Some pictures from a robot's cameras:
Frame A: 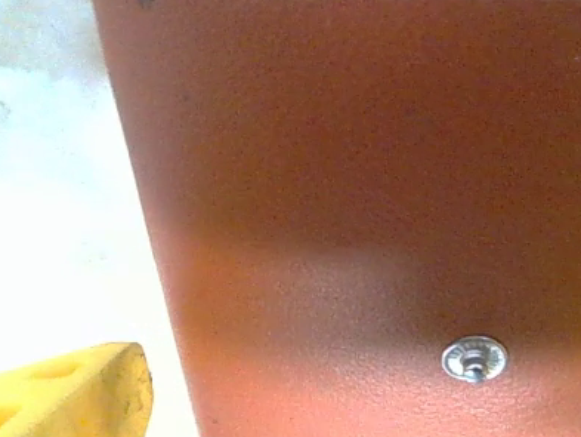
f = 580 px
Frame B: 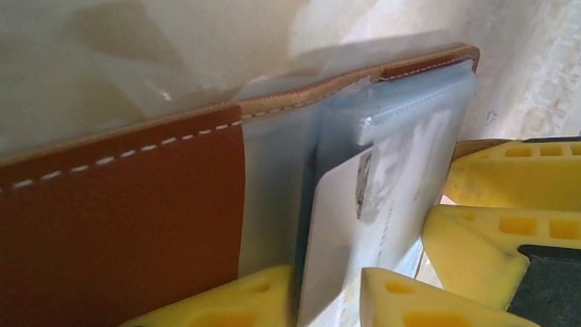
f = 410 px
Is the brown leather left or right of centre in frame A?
Right
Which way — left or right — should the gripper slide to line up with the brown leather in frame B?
Left
